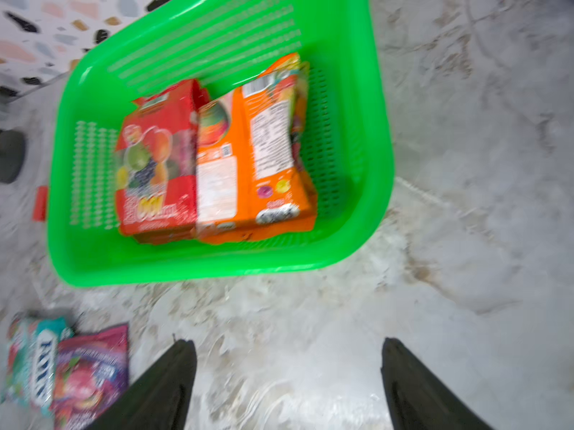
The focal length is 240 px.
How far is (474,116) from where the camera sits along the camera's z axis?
0.738 feet

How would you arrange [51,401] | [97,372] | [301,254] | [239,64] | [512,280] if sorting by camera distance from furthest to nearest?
[51,401], [97,372], [239,64], [512,280], [301,254]

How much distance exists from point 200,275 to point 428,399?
0.580ft

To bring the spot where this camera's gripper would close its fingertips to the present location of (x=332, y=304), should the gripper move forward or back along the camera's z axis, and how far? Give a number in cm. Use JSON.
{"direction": "forward", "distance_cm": 15.6}

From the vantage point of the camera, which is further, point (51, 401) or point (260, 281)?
point (51, 401)

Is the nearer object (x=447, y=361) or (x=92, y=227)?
(x=447, y=361)

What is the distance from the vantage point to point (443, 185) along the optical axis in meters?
0.23

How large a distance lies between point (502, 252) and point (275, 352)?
235mm

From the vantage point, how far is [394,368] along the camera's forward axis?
8.4 cm

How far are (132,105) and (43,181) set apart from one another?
0.32 m

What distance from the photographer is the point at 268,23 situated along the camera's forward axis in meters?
0.26

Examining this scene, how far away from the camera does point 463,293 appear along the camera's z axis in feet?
0.69

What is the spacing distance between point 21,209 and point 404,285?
0.73 metres

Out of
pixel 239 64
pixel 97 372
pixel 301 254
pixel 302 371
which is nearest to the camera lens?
pixel 301 254

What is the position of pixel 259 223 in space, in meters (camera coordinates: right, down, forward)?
(-0.027, 0.008, 0.234)

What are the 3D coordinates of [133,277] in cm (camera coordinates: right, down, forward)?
(-14.2, 5.4, 22.5)

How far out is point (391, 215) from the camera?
9.47 inches

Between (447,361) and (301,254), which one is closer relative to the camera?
(301,254)

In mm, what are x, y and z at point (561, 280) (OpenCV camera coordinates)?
(217, 49, 189)

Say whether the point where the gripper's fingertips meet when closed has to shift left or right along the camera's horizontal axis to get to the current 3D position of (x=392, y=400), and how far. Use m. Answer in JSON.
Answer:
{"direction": "right", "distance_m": 0.036}

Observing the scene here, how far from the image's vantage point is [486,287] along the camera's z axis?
20.6 cm

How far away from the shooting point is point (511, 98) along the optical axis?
0.22m

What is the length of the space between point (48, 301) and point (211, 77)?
1.533 feet

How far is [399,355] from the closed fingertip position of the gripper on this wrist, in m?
0.04

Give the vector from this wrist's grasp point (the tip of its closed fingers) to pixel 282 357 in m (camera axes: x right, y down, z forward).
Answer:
(-0.006, 0.095, 0.168)

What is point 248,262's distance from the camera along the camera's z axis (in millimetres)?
187

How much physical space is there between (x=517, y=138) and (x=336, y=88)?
17.4 cm
